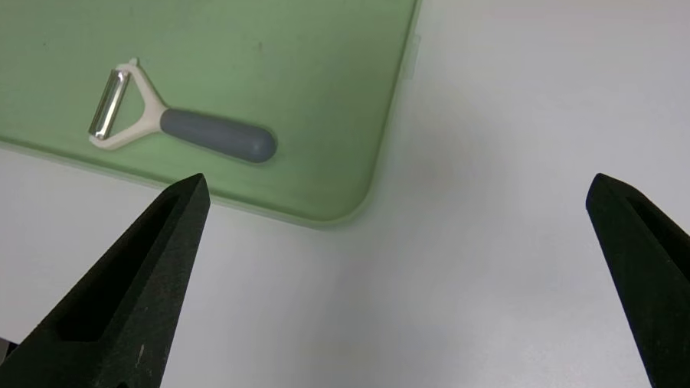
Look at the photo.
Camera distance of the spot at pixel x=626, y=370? Its depth is about 28.2 centimeters.
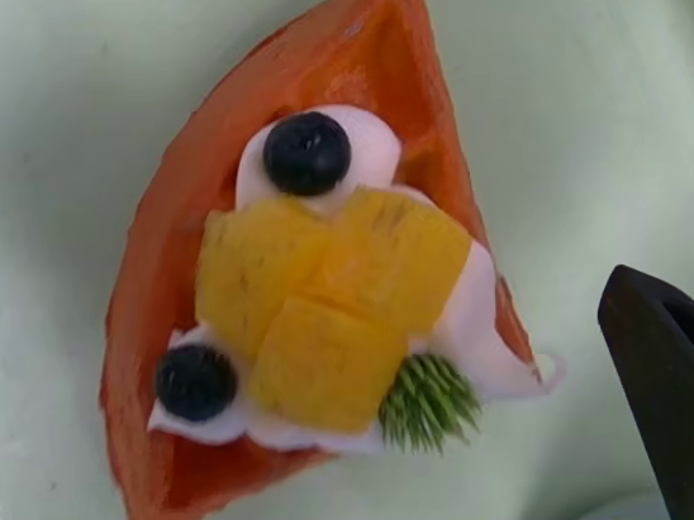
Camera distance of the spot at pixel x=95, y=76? Its depth is about 16.2 centimeters.
